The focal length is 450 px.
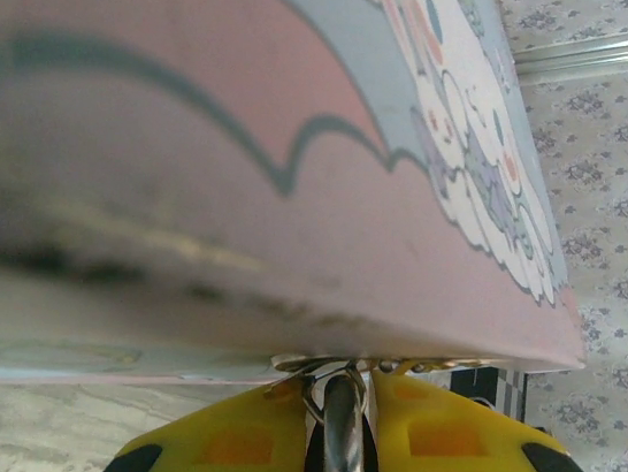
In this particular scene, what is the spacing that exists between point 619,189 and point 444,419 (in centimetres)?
70.2

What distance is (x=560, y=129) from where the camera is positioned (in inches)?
27.14

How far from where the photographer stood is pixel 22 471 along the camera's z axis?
0.357 feet

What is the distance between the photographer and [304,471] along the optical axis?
2.51 inches

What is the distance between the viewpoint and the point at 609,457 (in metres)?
0.56

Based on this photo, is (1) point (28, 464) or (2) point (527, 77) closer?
(1) point (28, 464)

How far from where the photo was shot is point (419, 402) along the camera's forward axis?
75 mm

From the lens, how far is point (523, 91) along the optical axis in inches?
28.99

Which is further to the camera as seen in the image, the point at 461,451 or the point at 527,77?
the point at 527,77

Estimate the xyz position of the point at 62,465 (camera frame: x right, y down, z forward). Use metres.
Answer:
(-0.063, 0.058, 0.116)

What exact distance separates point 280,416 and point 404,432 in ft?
0.06

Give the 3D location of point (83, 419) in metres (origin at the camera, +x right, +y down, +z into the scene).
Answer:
(-0.060, 0.048, 0.121)

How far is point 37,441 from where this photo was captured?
4.38 inches

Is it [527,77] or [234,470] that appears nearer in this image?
[234,470]

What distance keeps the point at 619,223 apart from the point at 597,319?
0.456 feet

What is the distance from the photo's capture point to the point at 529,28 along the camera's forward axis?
2.172 ft

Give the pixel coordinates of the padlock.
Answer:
[344,447]

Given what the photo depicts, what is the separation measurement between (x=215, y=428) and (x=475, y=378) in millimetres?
382
